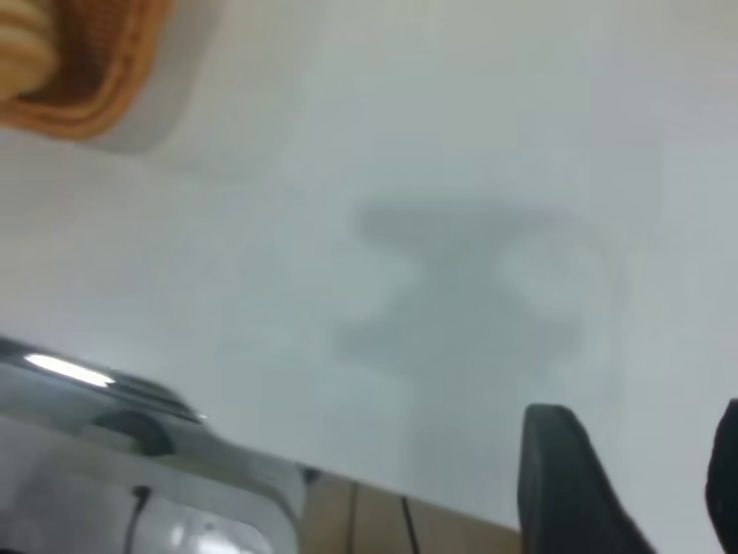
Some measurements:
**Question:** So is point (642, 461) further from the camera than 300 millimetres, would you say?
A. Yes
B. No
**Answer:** A

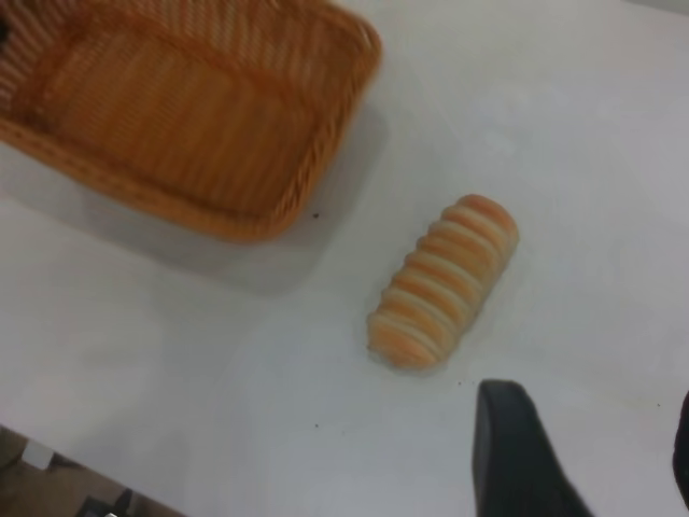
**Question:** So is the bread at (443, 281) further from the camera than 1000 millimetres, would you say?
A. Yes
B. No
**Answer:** B

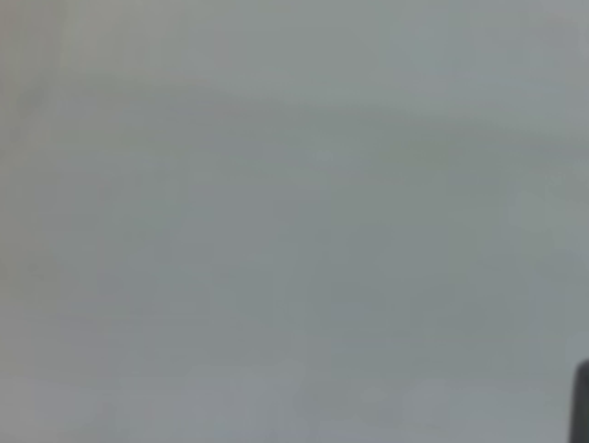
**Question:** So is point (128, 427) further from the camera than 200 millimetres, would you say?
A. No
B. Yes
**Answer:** B

